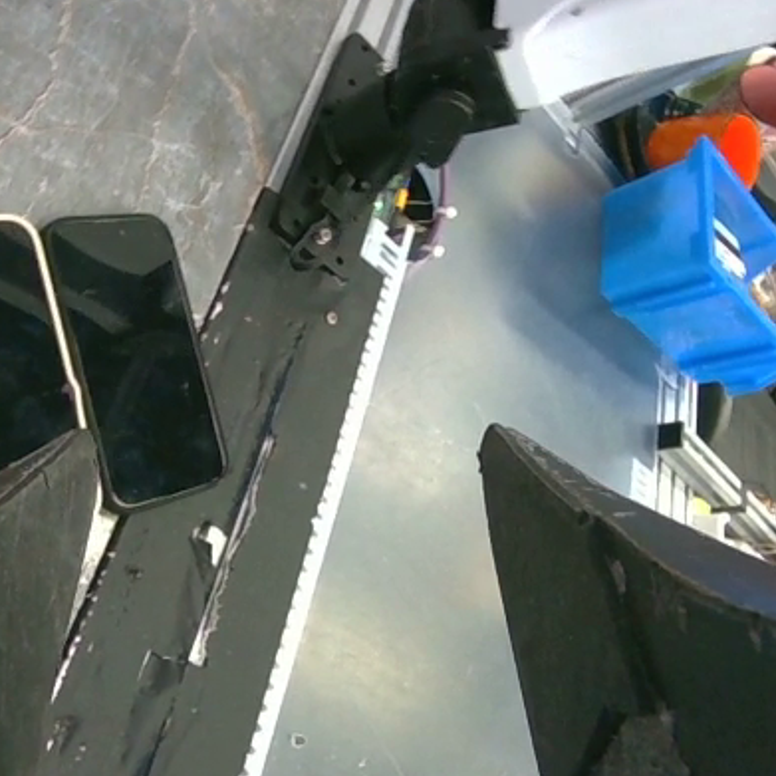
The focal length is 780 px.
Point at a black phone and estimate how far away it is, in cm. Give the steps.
Location: (122, 300)
Opposite edges: (103, 217), (170, 499)
Size in the image = √((170 − 103)² + (499 − 217)²) = 290 px
True size ≈ 14.8 cm
Distance = focal length × true size / size in the image = 780 × 14.8 / 290 = 39.8 cm
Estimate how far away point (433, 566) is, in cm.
51.9
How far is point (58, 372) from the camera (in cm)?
36.6
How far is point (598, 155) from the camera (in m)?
0.83
